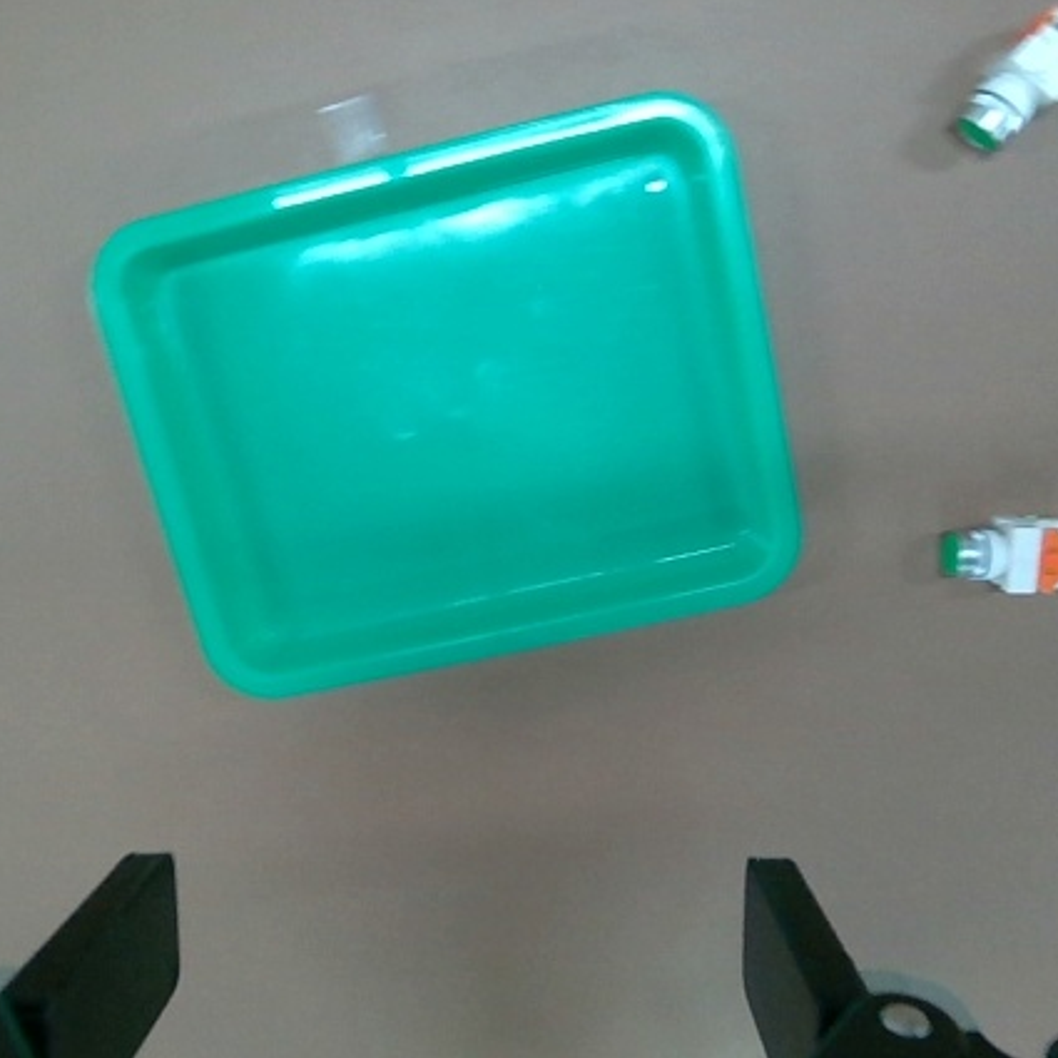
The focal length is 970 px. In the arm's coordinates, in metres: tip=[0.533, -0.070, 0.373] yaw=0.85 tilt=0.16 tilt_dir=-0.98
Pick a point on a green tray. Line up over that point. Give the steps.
Green tray: pixel (444, 653)
Spot straight below the gripper: (535, 451)
Gap right in the image ≈ -0.055 m
Gap up in the image ≈ -0.113 m
Image right, in the arm's axes = (cos(yaw), sin(yaw)) = (cos(0.85), sin(0.85)) = (0.660, 0.751)
Image up, in the arm's axes = (-sin(yaw), cos(yaw)) = (-0.751, 0.660)
Move = gap right × image right + gap up × image up = -0.055 × (0.660, 0.751) + (-0.113) × (-0.751, 0.660) = (0.049, -0.116) m
New position = tip + move = (0.533, -0.070) + (0.049, -0.116) = (0.582, -0.186) m
Distance to move = √(0.049² + (-0.116)²) = 0.126 m
Lined up to begin with (within 0.02 m)? 0.126 ≥ 0.02, so no
